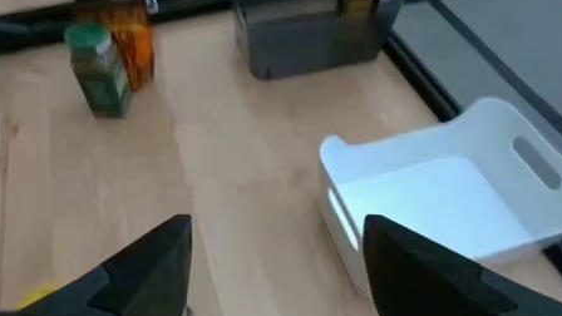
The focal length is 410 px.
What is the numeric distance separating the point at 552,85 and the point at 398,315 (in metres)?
2.078

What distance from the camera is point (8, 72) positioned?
50.9cm

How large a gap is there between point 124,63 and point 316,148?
0.811 ft

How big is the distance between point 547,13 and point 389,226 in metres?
2.542

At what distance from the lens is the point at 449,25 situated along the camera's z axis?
2046mm

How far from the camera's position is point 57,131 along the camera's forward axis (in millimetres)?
453

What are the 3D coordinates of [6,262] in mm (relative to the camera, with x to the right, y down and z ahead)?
(-257, 99, 355)

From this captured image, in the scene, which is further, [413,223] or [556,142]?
[556,142]

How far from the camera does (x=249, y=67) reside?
20.79 inches

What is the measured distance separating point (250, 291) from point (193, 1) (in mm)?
435

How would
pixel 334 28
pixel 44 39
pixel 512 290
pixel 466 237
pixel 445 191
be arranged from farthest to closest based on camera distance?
1. pixel 44 39
2. pixel 334 28
3. pixel 445 191
4. pixel 466 237
5. pixel 512 290

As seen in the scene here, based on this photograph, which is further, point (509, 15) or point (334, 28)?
point (509, 15)

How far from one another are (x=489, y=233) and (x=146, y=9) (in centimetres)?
41.7

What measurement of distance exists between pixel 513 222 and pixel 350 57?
10.32 inches

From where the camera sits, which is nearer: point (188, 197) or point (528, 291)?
point (528, 291)

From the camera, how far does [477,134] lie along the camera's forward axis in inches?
16.68

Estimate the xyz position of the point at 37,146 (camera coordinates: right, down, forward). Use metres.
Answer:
(-0.280, -0.014, 0.439)

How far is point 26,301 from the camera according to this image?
0.781 ft

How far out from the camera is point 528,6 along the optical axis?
2184 millimetres

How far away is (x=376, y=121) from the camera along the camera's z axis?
0.490 m

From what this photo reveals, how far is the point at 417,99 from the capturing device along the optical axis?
1.687 ft

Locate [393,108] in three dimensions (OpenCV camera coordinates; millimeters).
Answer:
(133, -59, 504)

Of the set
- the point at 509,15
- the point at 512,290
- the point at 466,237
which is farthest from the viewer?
the point at 509,15
